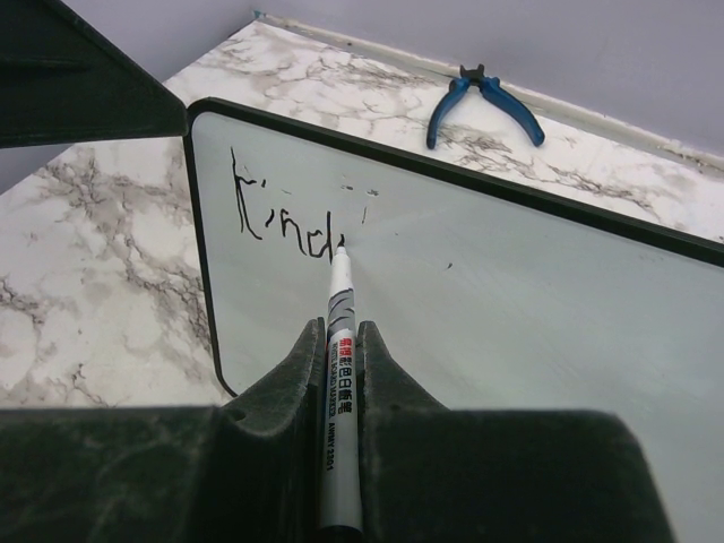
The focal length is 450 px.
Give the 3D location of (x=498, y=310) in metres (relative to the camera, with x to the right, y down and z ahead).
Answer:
(0.054, 0.015, 0.182)

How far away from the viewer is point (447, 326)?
0.20 metres

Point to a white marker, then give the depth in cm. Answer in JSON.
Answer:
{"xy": [337, 289], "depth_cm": 16.5}

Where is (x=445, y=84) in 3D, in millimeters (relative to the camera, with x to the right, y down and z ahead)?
(97, -232, 538)

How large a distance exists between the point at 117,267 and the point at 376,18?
0.45 m

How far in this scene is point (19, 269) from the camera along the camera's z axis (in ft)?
1.36

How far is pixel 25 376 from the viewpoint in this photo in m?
0.36

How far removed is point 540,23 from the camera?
0.47 metres

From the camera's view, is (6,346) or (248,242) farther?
(6,346)

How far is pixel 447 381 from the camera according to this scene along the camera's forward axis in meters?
0.22

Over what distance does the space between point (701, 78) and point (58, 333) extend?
63.5 centimetres

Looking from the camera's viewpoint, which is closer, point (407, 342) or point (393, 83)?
point (407, 342)

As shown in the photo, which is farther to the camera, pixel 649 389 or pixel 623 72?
pixel 623 72

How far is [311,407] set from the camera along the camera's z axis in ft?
0.29

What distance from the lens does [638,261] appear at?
14.7 centimetres

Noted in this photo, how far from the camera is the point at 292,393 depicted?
0.292 ft

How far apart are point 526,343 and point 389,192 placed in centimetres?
8.4

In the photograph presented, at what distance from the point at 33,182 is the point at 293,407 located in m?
0.55
